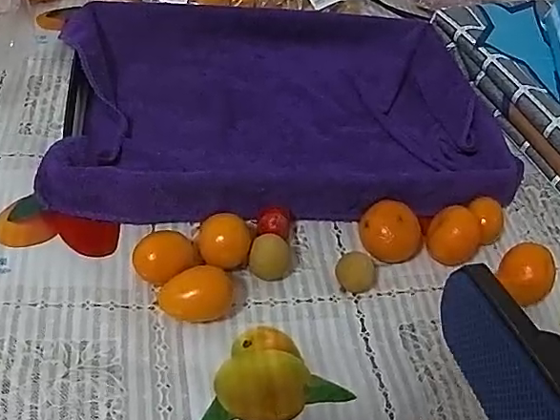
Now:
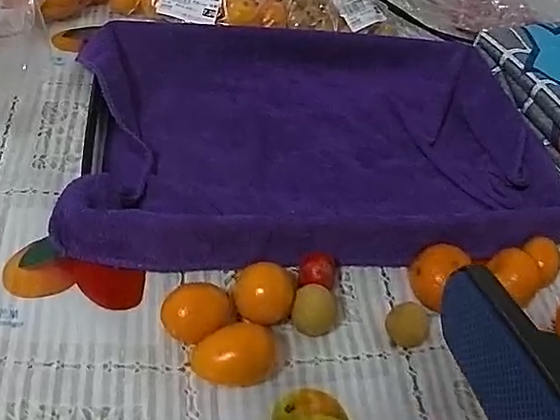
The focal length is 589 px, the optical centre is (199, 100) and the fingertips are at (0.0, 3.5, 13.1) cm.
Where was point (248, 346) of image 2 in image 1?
[209, 286]
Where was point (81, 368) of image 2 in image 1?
[62, 308]
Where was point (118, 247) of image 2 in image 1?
[95, 201]
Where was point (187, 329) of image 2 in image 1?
[155, 272]
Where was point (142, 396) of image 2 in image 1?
[116, 331]
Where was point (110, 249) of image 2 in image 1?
[87, 203]
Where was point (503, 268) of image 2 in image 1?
[444, 223]
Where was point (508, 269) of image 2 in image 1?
[449, 224]
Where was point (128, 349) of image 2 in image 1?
[103, 291]
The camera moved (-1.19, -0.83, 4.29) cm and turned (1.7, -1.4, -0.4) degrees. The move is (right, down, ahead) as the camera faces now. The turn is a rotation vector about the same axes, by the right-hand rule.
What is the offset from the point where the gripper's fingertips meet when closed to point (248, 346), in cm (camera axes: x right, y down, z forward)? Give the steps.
Match in image 1: (209, 286)
Lens distortion: too large to triangulate
Depth by eye ≈ 26.8 cm
Right of the camera ≈ 2.4 cm
Down from the camera ≈ 12.0 cm
Offset = (right, down, depth) − fingertips = (2.4, 12.0, 26.8) − (0.0, 3.5, 13.1) = (2.4, 8.5, 13.7) cm
Between the fingers? no
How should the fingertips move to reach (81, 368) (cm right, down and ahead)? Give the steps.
Match in image 1: (62, 308)
Lens distortion: too large to triangulate
Depth by eye ≈ 27.5 cm
Right of the camera ≈ -6.0 cm
Down from the camera ≈ 13.7 cm
Offset = (right, down, depth) − fingertips = (-6.0, 13.7, 27.5) − (0.0, 3.5, 13.1) = (-6.0, 10.2, 14.4) cm
Between the fingers? no
